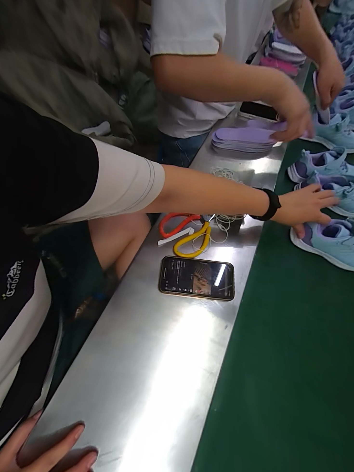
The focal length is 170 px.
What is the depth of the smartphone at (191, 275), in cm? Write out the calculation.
Edge pixels: (159, 274), (234, 283)
Actual span across the view: about 15.6 cm
Apparent span = sqrt((234 - 159)^2 + (283 - 274)^2) = 76 px
Distance = focal length * actual span / apparent span = 170 * 15.6 / 76 = 34.9 cm
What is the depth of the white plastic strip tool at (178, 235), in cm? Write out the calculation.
Edge pixels: (157, 243), (194, 229)
Actual span across the view: about 9.1 cm
Apparent span = sqrt((194 - 157)^2 + (243 - 229)^2) = 40 px
Distance = focal length * actual span / apparent span = 170 * 9.1 / 40 = 38.7 cm
